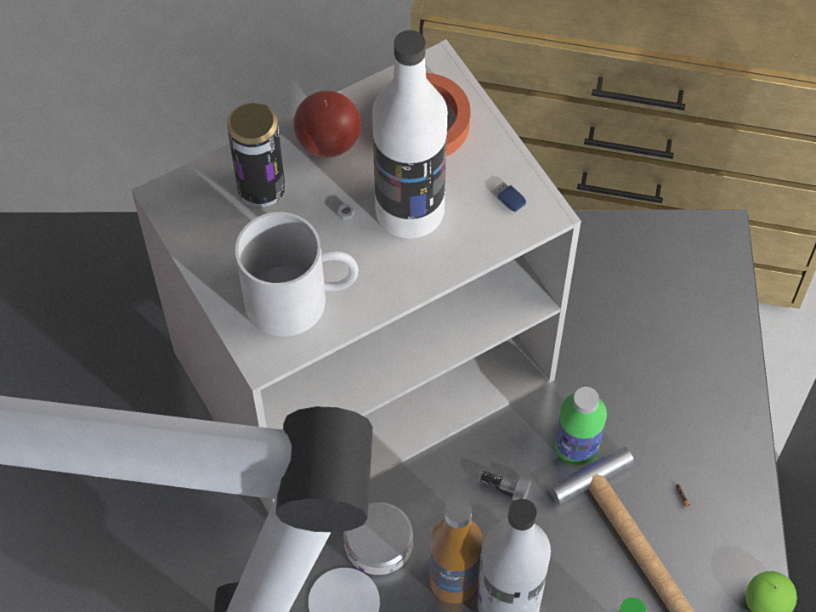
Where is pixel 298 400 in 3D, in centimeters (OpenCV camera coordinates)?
(-12.7, 11.0, 202.0)

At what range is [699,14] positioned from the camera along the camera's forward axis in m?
2.791

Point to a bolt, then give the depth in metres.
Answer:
(507, 484), 2.165 metres

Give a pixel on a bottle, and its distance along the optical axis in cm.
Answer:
(456, 553), 198.1 cm

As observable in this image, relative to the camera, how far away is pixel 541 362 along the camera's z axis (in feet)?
7.360

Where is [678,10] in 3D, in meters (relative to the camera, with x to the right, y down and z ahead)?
(0.436, -0.476, 2.795)

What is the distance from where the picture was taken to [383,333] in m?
2.062

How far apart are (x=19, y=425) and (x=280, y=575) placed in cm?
29.9

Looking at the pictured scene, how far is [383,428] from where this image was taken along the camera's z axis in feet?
7.274

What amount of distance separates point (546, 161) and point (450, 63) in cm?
108.0

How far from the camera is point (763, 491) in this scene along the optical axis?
2.184 meters

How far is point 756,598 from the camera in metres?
2.069

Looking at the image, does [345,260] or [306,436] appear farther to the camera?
[345,260]

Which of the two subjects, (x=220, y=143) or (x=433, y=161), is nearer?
(x=433, y=161)

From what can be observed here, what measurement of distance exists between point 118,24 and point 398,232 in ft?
6.454

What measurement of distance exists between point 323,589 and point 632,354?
0.513 meters

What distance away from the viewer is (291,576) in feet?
5.441

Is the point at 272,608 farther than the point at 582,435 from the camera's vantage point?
No

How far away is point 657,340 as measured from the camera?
2287 mm
